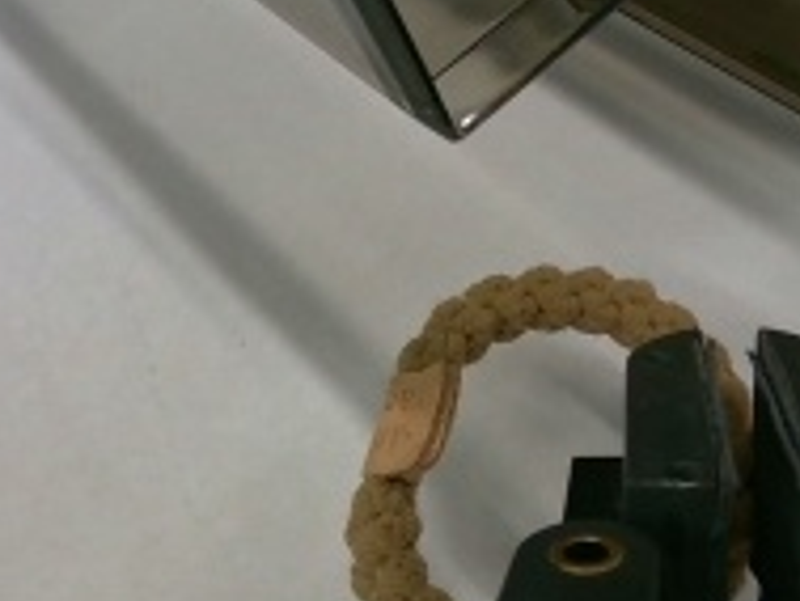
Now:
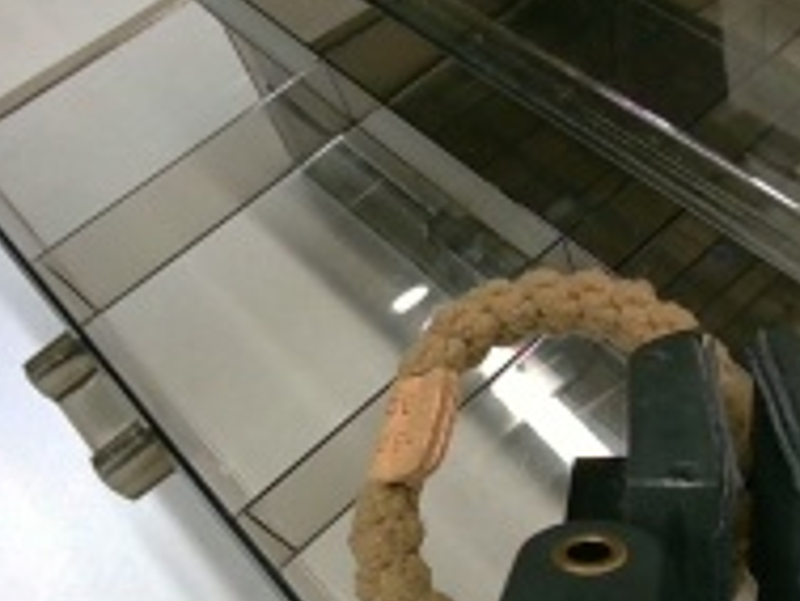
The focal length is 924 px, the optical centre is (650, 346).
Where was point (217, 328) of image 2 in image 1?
out of view
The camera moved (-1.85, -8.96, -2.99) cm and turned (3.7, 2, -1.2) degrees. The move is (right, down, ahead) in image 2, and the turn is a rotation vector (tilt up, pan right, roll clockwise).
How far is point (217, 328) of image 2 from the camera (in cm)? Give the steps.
Same point in image 1: out of view, so can't triangulate
Depth by eye ≈ 26.1 cm
